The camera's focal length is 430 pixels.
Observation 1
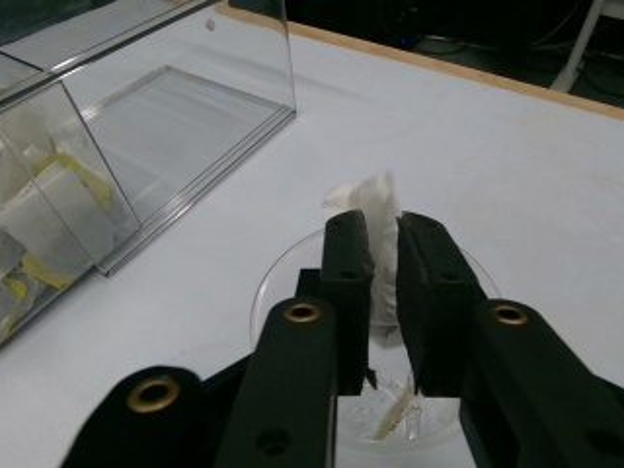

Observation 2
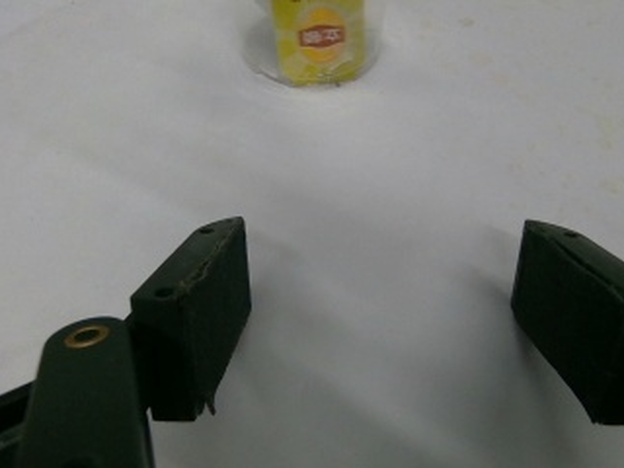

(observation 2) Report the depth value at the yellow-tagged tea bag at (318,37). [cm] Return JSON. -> {"estimate_cm": 13.1}
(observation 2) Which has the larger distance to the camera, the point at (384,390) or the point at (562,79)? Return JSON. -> {"estimate": "point at (562,79)"}
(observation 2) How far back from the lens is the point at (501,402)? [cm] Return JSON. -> {"estimate_cm": 9.1}
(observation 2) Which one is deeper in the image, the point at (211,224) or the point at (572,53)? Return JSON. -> {"estimate": "point at (572,53)"}
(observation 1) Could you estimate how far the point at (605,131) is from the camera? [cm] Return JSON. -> {"estimate_cm": 30.8}
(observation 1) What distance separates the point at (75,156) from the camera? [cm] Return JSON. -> {"estimate_cm": 20.4}
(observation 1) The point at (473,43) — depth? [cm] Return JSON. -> {"estimate_cm": 172.9}
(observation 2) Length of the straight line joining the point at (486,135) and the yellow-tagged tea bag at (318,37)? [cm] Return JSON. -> {"estimate_cm": 6.0}
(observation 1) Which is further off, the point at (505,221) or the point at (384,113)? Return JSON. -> {"estimate": "point at (384,113)"}
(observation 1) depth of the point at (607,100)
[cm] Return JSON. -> {"estimate_cm": 144.9}
